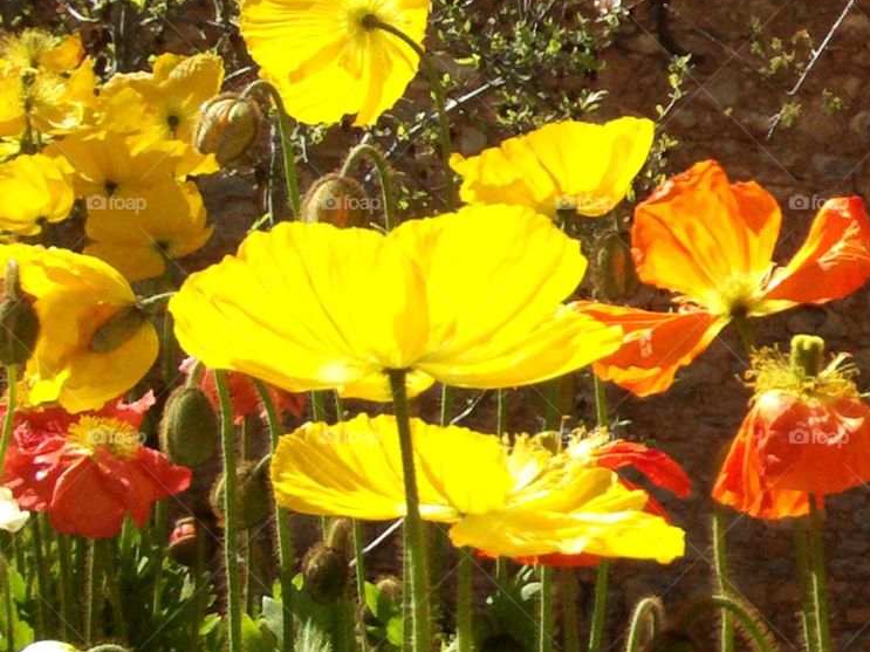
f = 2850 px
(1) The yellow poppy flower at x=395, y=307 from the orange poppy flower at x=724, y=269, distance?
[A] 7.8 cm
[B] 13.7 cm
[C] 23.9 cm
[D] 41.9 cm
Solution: [C]
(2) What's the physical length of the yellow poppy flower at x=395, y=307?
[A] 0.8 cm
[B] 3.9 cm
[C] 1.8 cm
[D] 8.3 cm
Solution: [D]
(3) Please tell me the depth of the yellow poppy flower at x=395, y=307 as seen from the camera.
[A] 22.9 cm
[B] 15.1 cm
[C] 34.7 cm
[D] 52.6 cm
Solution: [D]
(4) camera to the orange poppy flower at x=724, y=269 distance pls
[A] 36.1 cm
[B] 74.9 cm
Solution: [B]
